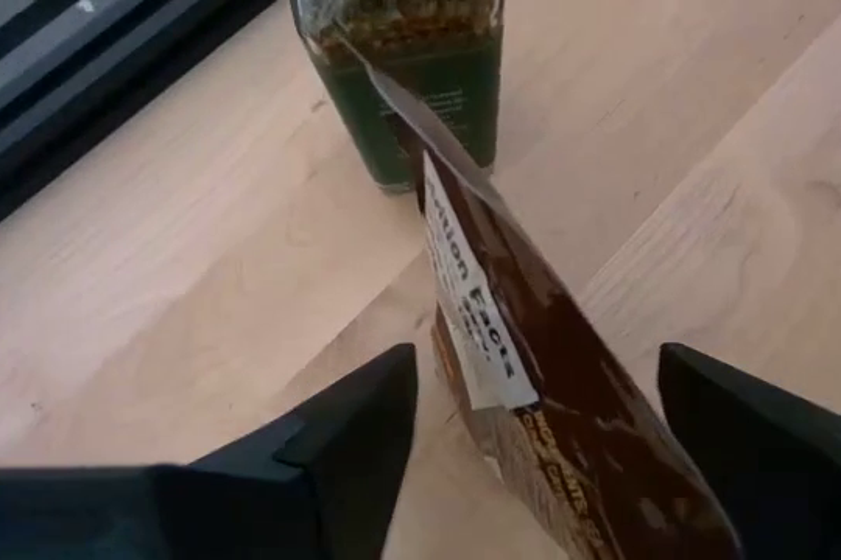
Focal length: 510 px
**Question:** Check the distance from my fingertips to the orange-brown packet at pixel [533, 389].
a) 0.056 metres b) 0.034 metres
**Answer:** a

